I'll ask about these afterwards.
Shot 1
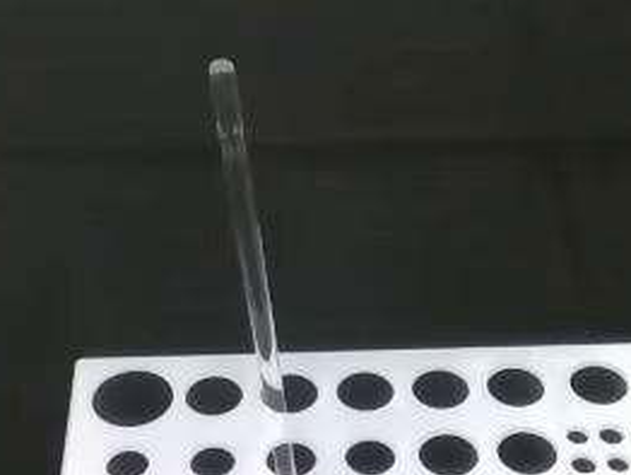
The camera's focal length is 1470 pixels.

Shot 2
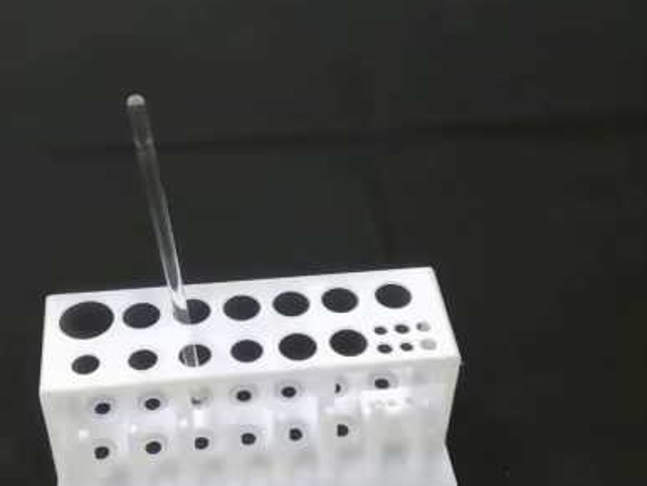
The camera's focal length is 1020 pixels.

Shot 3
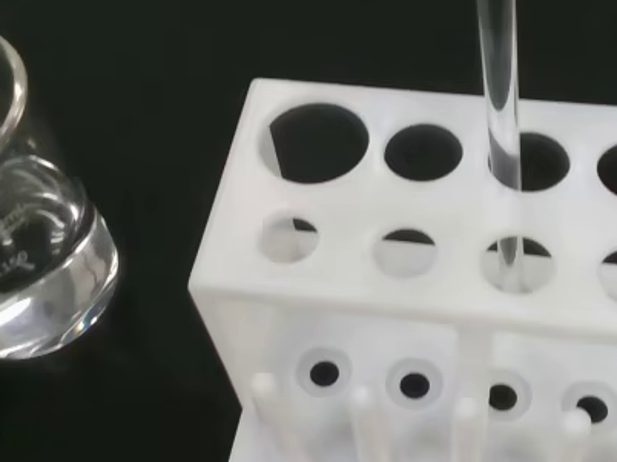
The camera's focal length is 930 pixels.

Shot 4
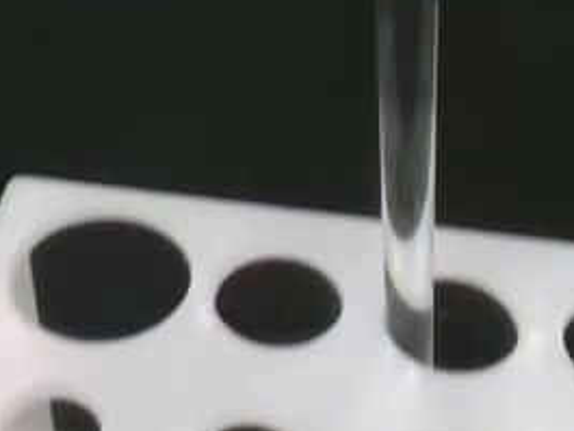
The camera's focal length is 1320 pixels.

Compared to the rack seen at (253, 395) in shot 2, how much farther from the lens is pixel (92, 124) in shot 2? ~27.1 cm.
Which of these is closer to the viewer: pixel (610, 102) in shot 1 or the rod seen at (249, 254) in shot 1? The rod seen at (249, 254) in shot 1.
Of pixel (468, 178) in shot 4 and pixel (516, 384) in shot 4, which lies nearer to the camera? Pixel (516, 384) in shot 4.
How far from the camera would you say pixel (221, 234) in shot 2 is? ~75.5 cm.
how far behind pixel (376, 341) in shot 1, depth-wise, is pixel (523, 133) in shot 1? ~12.1 cm.
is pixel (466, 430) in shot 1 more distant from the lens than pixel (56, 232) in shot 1 No.
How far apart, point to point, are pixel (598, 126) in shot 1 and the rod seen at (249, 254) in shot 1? ~38.0 cm.
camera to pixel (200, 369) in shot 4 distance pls ~21.2 cm.
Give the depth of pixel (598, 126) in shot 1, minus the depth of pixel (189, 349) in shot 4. 60.8 cm.
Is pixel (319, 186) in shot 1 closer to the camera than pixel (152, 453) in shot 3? No.
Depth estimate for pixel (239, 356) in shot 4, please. ~21.4 cm.
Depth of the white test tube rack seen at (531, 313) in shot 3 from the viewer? ~21.9 cm.
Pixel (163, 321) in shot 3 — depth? ~33.6 cm.
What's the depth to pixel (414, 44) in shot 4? ~17.9 cm.
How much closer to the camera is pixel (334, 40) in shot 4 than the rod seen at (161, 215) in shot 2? 10.5 cm.
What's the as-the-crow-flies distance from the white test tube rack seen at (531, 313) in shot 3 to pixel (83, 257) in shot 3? ~16.4 cm.
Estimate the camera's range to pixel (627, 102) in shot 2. ~90.2 cm.
